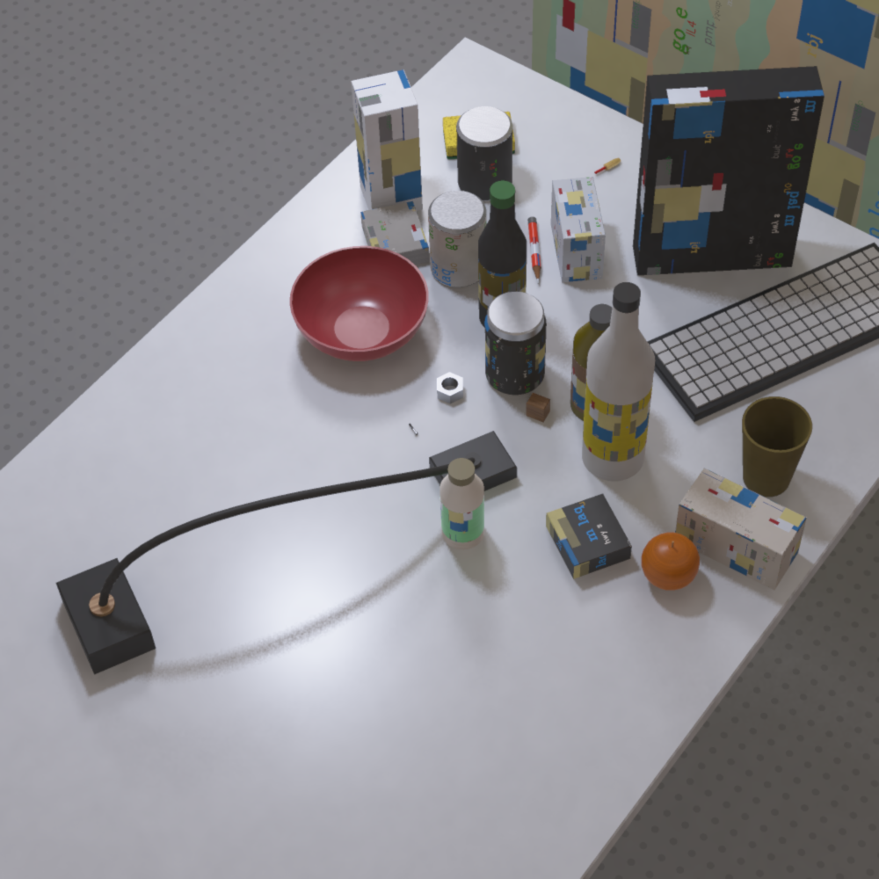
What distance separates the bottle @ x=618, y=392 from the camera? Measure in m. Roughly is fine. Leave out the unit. 2.1
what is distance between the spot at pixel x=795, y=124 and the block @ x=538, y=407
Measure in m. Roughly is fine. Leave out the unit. 0.5
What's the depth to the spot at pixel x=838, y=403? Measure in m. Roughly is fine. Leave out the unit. 2.3
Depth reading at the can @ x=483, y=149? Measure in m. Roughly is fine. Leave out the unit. 2.4
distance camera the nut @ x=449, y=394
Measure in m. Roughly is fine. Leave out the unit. 2.3
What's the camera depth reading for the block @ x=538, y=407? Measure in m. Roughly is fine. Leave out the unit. 2.3
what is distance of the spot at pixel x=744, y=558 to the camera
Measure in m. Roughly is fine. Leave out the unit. 2.1
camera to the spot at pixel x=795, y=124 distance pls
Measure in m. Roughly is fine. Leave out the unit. 2.2
